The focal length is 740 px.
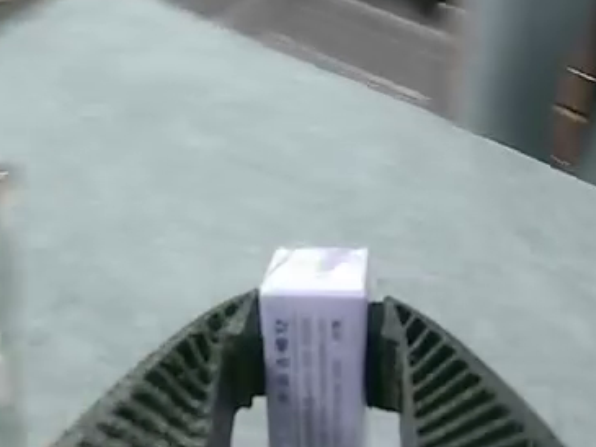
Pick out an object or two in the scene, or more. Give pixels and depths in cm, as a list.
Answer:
- small white block (315, 385): 12.8 cm

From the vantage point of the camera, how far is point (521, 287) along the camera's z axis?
17.31 inches

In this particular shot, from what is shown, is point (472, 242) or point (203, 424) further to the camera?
point (472, 242)

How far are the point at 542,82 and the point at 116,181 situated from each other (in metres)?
0.475

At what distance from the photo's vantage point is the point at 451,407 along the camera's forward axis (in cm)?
10.0

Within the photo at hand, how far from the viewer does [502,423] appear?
96 millimetres

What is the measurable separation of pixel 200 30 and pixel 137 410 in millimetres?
586

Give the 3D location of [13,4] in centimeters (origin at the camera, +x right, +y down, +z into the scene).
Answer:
(-69.9, -54.4, 187.6)

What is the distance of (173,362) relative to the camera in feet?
0.371

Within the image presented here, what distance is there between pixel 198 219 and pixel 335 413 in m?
0.387

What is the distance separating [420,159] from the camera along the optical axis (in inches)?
20.42

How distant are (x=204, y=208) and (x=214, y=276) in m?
0.060

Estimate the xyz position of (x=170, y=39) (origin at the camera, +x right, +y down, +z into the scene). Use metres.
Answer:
(-0.110, -0.159, 0.645)

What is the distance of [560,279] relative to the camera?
17.33 inches

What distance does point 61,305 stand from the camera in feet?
1.563

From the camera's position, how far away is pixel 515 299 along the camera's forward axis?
435 millimetres

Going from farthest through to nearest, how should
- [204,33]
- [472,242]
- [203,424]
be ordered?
[204,33], [472,242], [203,424]

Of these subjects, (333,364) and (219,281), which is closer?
(333,364)
